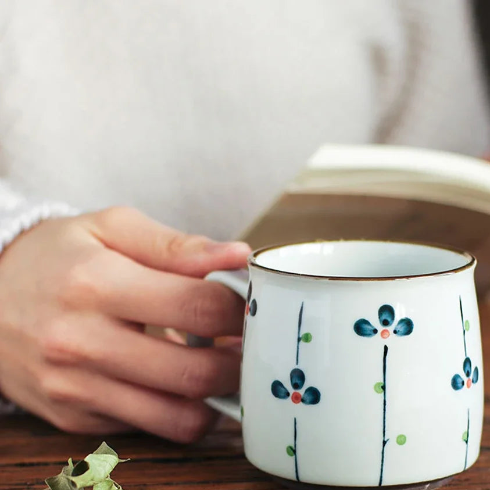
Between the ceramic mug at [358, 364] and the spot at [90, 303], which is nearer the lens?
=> The ceramic mug at [358, 364]
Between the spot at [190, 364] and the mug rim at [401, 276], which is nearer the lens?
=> The mug rim at [401, 276]
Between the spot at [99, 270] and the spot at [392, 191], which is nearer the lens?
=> The spot at [99, 270]
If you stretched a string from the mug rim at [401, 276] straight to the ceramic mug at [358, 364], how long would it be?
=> 3.3 centimetres
